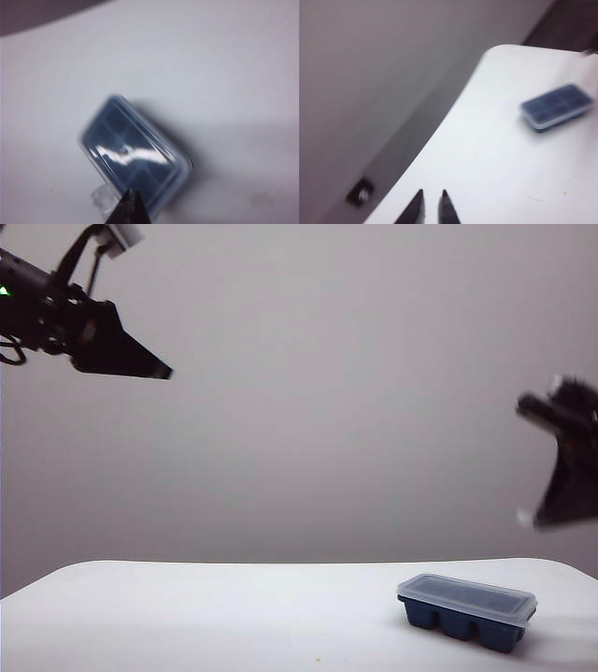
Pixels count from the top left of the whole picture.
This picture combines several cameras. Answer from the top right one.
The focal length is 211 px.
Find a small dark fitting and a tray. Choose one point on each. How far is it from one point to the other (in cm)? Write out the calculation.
Small dark fitting: pixel (360, 193), depth ≈ 74.9 cm
Tray: pixel (557, 106), depth ≈ 38.2 cm
Difference in the image plane ≈ 59.0 cm
Depth difference = 74.9 - 38.2 = 36.7 cm
Distance = √(difference in the image plane² + depth difference²) = √(59.0² + 36.7²) = 69.5 cm
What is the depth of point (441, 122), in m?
0.475
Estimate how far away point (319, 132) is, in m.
0.566
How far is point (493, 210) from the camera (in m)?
0.322
